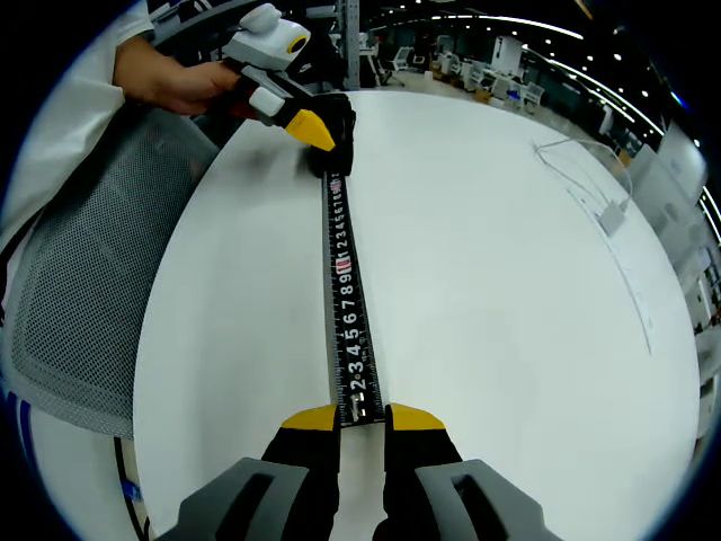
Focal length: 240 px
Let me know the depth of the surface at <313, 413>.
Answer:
Approximately 90 mm
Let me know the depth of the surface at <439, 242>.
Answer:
Approximately 191 mm
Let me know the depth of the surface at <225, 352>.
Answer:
Approximately 140 mm
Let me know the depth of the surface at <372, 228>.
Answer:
Approximately 196 mm
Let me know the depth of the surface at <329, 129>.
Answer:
Approximately 197 mm
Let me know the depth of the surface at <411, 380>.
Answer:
Approximately 137 mm
